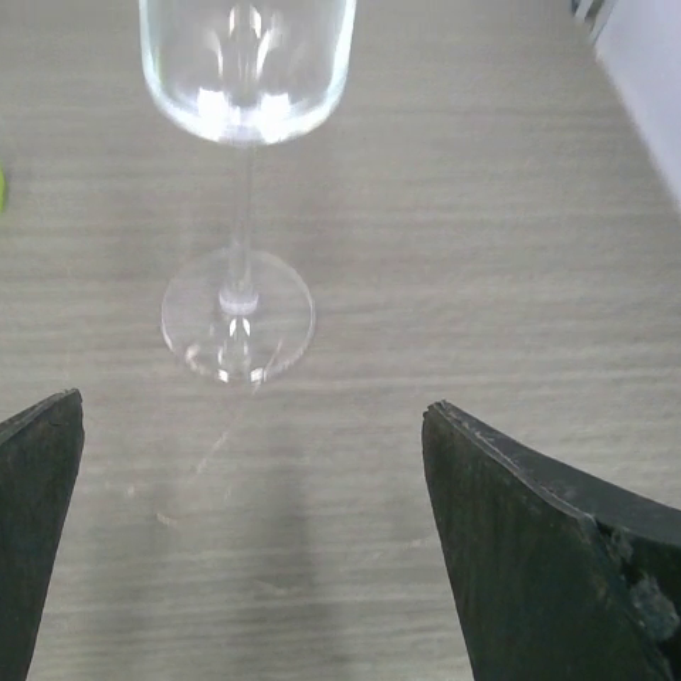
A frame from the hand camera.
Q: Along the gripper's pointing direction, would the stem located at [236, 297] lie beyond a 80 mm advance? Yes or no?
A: yes
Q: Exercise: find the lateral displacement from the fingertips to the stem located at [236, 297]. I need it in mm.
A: 8 mm to the left
